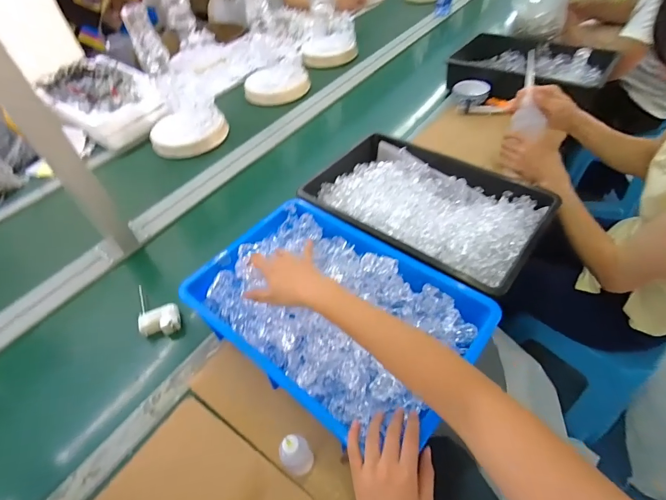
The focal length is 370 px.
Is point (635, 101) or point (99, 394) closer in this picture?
point (99, 394)

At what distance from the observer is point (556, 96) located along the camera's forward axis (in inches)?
28.52

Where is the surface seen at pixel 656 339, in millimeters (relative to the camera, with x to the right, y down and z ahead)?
(642, 178, 732)

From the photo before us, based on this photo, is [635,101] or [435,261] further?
[635,101]

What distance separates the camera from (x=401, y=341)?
1.303 feet

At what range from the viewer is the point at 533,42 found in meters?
1.163

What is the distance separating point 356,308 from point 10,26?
130.4 cm

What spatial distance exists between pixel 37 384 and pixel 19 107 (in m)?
0.511

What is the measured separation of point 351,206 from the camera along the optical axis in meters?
0.691

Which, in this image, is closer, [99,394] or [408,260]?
[408,260]

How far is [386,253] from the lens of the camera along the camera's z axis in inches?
24.15

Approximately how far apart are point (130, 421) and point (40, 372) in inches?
12.77

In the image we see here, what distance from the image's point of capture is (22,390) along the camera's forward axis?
0.700 m

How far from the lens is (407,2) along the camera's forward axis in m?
1.829

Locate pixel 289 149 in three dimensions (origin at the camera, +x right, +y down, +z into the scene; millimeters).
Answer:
(-152, -350, 1282)

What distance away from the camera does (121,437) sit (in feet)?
1.746

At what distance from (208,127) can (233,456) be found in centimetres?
80.7

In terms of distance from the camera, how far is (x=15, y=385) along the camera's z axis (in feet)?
2.271

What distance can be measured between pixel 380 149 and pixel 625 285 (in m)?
0.536

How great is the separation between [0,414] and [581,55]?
1624mm

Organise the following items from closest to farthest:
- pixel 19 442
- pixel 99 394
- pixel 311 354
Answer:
pixel 311 354
pixel 19 442
pixel 99 394

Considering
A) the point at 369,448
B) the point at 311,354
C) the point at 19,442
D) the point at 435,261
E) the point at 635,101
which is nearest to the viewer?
the point at 369,448

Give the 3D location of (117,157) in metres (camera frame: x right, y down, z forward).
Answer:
(-0.618, -0.264, 1.059)
